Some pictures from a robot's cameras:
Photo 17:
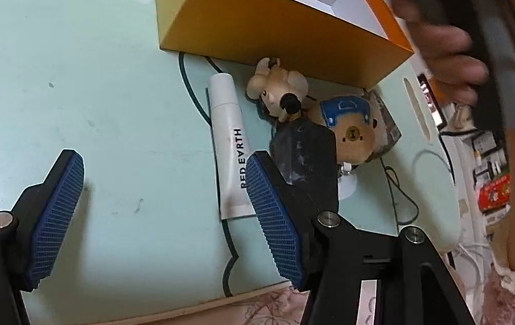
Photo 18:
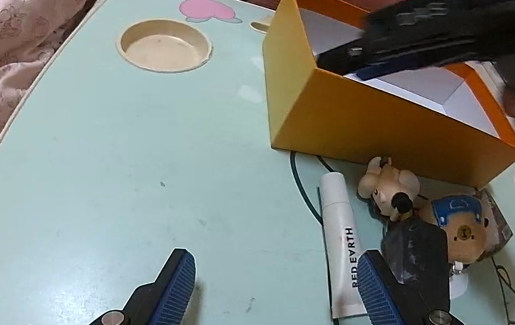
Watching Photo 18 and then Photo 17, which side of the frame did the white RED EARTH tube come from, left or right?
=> Right.
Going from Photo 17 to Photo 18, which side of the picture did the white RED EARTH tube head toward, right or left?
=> Right.
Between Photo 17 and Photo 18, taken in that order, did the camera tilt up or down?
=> Up.
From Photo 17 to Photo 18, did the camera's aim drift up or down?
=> Up.
